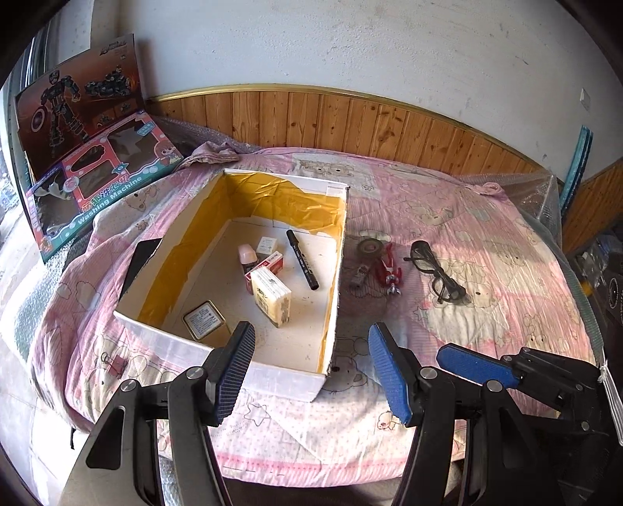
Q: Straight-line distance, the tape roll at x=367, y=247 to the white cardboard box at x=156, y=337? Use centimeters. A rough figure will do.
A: 37
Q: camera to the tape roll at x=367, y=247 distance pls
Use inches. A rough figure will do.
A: 17
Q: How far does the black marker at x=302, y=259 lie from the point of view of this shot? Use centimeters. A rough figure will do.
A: 40
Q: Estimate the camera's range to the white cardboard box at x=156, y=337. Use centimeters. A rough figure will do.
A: 19
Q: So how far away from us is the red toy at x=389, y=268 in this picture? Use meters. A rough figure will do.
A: 0.40
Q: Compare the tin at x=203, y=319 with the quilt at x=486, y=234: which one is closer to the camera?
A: tin
